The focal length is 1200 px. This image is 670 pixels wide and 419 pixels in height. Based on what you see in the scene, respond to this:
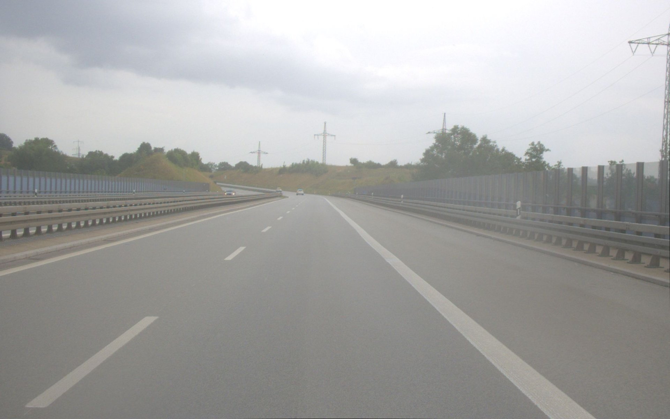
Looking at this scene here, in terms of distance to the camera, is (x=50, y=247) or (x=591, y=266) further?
(x=50, y=247)

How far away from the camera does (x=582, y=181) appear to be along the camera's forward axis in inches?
1441

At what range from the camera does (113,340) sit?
12.0 metres

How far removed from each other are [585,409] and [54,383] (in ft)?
13.2

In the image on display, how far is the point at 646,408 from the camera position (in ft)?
28.0

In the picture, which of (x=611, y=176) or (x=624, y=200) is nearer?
(x=624, y=200)

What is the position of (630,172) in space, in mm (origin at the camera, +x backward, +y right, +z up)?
(-30616, 7616, 841)

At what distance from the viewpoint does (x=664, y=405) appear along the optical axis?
28.4 ft

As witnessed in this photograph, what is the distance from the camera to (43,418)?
794 centimetres

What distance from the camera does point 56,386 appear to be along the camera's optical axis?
9248 millimetres

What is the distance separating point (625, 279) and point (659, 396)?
1225 centimetres

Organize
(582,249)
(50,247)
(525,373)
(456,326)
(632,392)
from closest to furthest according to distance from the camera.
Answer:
(632,392), (525,373), (456,326), (50,247), (582,249)

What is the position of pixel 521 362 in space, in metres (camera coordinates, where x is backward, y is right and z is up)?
(-10.78, 1.70, -1.41)

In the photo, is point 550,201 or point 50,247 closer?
point 50,247

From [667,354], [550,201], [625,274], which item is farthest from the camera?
[550,201]

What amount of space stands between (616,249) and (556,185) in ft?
44.7

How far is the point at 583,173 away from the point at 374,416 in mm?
29472

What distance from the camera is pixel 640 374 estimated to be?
10124 mm

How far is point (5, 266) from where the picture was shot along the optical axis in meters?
22.8

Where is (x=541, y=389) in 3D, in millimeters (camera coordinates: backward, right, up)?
(-9327, 1628, -1427)

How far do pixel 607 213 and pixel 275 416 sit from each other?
84.8 feet

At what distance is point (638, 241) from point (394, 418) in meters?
17.3

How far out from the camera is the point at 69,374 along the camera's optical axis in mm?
9737
